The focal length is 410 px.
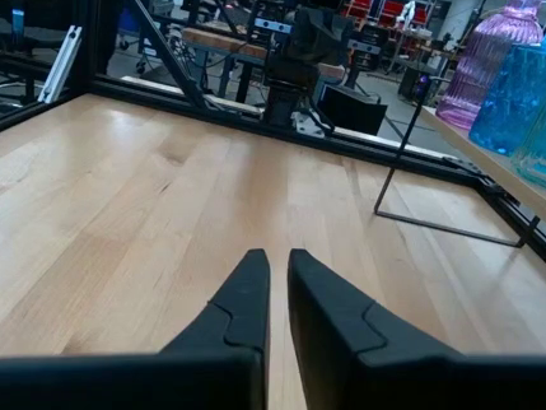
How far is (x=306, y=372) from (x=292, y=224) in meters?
0.387

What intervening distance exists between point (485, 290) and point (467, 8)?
10.572ft

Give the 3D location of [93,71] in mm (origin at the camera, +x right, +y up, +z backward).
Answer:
(-328, 243, -717)

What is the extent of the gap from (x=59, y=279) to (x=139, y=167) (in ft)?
0.766

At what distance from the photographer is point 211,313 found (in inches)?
2.74

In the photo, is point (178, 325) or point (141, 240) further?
point (141, 240)

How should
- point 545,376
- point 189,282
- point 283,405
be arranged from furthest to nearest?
point 189,282, point 283,405, point 545,376

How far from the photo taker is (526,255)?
1.850 feet

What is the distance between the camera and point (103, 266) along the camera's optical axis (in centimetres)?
32.5

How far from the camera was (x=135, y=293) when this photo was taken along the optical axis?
1.009ft

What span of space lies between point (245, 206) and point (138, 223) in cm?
13.5

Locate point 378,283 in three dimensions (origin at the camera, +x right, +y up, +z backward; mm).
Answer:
(101, -76, -413)

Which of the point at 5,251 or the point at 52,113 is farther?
the point at 52,113

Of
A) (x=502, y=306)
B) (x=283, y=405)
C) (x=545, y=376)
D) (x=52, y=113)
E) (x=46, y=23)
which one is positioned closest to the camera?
(x=545, y=376)

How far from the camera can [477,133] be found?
1.253 ft

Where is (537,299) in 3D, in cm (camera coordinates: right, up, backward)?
(28.0, -10.1, -46.6)

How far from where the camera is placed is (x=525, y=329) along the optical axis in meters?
0.410

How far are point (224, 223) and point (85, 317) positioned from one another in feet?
0.621

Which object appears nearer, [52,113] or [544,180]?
[544,180]

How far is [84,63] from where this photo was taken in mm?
699

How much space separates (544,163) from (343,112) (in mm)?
2916

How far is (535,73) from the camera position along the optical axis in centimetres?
32.4

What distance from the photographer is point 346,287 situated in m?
0.083
